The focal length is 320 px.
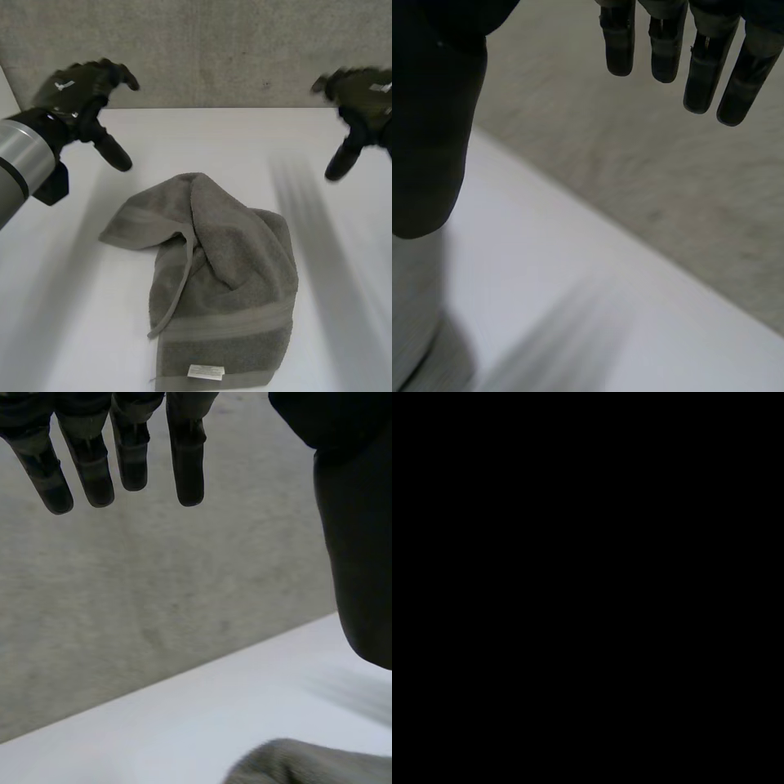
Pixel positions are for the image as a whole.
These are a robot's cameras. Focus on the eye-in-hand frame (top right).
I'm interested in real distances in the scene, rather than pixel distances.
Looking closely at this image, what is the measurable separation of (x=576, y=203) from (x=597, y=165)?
0.329 feet

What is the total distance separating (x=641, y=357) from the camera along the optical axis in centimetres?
44.1

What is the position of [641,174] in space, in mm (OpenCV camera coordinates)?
(117, -47, 698)

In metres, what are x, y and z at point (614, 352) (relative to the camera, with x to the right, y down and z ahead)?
(0.035, 0.209, 0.426)

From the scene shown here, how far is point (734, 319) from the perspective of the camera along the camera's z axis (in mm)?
616

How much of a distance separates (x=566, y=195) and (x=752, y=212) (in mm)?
392

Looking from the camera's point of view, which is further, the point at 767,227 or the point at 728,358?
the point at 767,227

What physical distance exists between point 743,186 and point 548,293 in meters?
0.424

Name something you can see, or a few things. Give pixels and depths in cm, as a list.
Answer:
- flat white table (588,317): 45.6 cm

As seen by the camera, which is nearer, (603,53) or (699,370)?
(699,370)

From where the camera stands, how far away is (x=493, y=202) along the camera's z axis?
59.3 cm

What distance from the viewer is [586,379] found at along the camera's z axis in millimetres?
377

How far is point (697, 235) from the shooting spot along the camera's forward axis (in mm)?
673

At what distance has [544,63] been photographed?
0.743 metres

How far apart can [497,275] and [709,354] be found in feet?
1.170

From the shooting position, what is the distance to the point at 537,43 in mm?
740

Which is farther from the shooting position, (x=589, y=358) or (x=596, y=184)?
(x=596, y=184)

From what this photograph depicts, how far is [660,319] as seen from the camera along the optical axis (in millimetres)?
525
